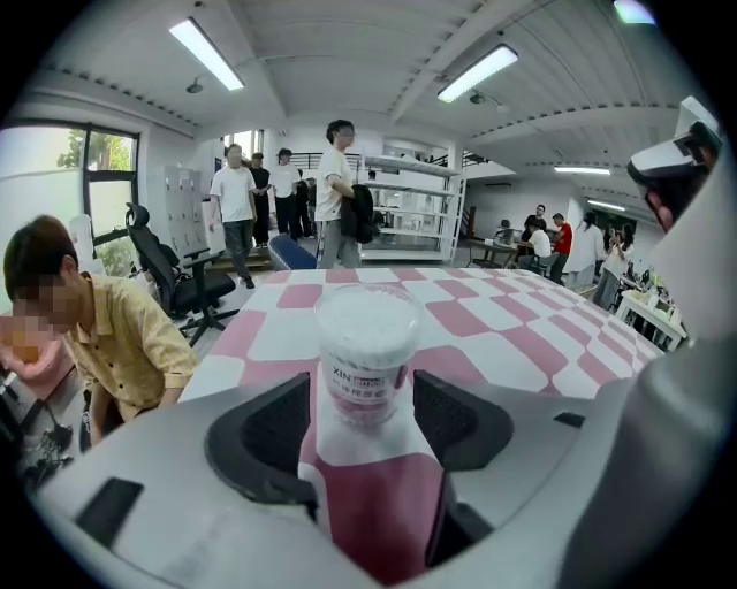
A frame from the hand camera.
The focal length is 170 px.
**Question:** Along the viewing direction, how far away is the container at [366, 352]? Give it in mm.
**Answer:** The depth is 73 mm.

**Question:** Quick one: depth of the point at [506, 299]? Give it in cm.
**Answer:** I'd estimate 27.9 cm.

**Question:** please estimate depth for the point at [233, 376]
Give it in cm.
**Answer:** Somewhere near 11.8 cm.

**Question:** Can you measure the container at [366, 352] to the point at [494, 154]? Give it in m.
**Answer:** 5.569 m

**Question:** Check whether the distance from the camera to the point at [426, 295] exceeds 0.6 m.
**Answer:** no

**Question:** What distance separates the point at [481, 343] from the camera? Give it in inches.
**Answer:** About 6.9 in.

